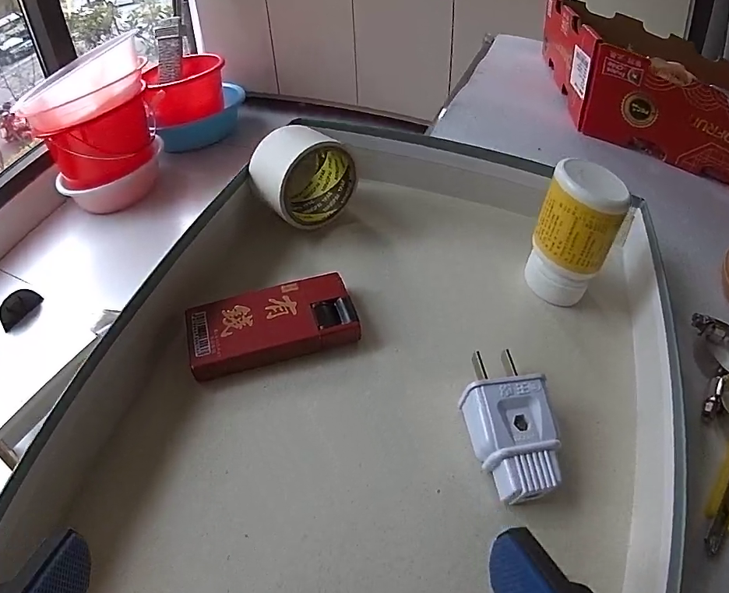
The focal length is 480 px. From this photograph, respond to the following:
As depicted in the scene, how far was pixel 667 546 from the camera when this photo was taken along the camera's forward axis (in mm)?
119

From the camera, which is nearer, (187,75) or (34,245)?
(34,245)

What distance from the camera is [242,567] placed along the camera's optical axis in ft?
0.427

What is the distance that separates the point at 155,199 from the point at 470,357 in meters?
1.244

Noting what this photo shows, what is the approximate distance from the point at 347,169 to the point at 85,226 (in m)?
1.206

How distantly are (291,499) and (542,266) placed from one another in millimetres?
146

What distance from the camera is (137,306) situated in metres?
0.168

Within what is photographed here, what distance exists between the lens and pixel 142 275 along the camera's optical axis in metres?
1.015

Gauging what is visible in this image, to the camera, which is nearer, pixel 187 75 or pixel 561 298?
pixel 561 298

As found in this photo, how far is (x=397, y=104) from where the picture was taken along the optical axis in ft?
4.538

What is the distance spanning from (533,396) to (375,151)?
0.166 m

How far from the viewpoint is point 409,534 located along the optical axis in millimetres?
141

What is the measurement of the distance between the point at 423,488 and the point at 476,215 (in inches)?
6.25

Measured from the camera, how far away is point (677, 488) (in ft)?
0.419

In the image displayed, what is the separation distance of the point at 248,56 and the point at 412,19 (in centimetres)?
59.8

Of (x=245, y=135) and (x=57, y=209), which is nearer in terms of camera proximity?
(x=57, y=209)

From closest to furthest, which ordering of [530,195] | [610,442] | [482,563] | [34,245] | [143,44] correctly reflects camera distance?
[482,563]
[610,442]
[530,195]
[34,245]
[143,44]

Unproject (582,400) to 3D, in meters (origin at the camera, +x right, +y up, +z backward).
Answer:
(0.091, -0.038, -0.181)

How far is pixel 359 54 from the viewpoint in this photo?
4.295ft

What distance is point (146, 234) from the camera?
1.124 metres

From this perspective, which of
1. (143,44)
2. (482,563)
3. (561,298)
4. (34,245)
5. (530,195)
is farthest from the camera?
(143,44)

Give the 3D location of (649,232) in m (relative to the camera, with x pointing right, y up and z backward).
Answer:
(0.149, 0.040, -0.217)

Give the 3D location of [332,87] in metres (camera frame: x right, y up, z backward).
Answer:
(-0.079, 0.674, -1.434)
